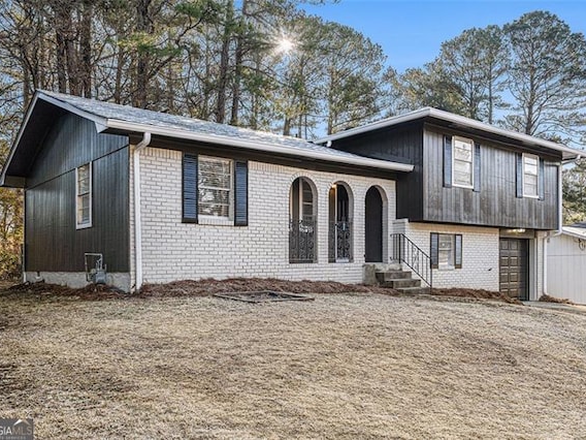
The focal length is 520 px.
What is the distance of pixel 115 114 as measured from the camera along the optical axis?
10.2m

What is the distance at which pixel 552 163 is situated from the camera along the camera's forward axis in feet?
54.8

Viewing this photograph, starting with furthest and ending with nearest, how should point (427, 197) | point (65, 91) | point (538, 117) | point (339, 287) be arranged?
point (538, 117), point (65, 91), point (427, 197), point (339, 287)

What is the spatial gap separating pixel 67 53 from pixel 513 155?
15006mm

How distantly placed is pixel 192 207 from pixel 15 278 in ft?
38.4

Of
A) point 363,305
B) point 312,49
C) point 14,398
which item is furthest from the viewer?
point 312,49

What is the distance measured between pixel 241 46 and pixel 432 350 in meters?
17.6

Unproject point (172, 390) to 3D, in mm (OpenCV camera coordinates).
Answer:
(-935, 1329, 4027)

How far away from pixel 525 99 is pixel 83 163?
24.0m

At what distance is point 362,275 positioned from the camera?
12644 mm

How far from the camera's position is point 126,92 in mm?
19452

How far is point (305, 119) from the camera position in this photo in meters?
26.3

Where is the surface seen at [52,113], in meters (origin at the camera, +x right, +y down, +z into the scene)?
(-6.01, -2.67, 12.96)

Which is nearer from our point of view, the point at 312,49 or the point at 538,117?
the point at 312,49

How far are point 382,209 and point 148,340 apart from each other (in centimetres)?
915

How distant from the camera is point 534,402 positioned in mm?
4436

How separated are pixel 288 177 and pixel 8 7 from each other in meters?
11.1

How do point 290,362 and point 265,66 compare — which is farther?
point 265,66

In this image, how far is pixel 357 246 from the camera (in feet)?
41.3

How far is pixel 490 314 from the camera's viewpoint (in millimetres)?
8555

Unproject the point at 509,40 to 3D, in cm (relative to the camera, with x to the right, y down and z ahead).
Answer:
(1125, -932, 2673)

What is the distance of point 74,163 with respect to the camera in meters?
12.0

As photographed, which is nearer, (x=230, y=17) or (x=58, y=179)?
(x=58, y=179)
